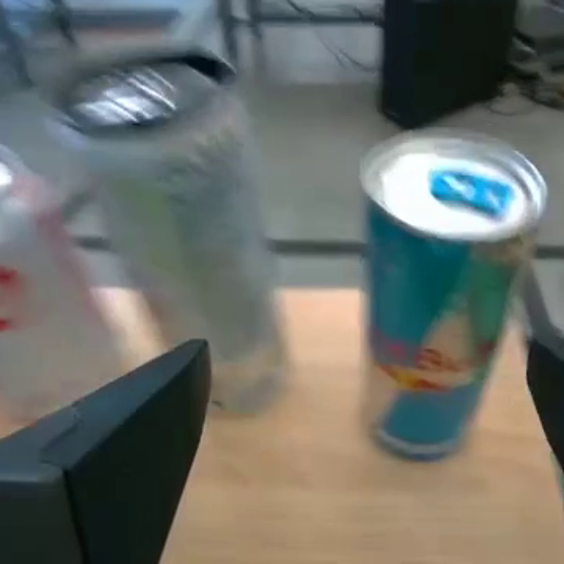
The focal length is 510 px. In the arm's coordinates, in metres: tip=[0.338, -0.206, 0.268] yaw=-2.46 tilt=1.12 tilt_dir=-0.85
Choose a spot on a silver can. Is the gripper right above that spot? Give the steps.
Silver can: pixel (151, 108)
Going straight down, the gripper lands at: (384, 552)
Gap right in the image ≈ -0.061 m
Gap up in the image ≈ 0.075 m
Image right, in the arm's axes = (cos(yaw), sin(yaw)) = (cos(-2.46), sin(-2.46)) = (-0.777, -0.630)
Image up, in the arm's axes = (-sin(yaw), cos(yaw)) = (0.630, -0.777)
Move = gap right × image right + gap up × image up = -0.061 × (-0.777, -0.630) + 0.075 × (0.630, -0.777) = (0.095, -0.020) m
Goal = tip + move = (0.338, -0.206) + (0.095, -0.020) = (0.433, -0.226) m
Distance to move = √(0.095² + (-0.020)²) = 0.097 m
Lined up (within 0.02 m)? 0.097 ≥ 0.02, so no
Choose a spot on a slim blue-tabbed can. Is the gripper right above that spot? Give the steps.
Slim blue-tabbed can: pixel (453, 187)
Going straight down, the gripper lands at: (384, 552)
Gap right in the image ≈ 0.025 m
Gap up in the image ≈ 0.062 m
Image right, in the arm's axes = (cos(yaw), sin(yaw)) = (cos(-2.46), sin(-2.46)) = (-0.777, -0.630)
Image up, in the arm's axes = (-sin(yaw), cos(yaw)) = (0.630, -0.777)
Move = gap right × image right + gap up × image up = 0.025 × (-0.777, -0.630) + 0.062 × (0.630, -0.777) = (0.020, -0.064) m
Goal = tip + move = (0.338, -0.206) + (0.020, -0.064) = (0.358, -0.270) m
Distance to move = √(0.020² + (-0.064)²) = 0.067 m
Lined up (within 0.02 m)? 0.067 ≥ 0.02, so no
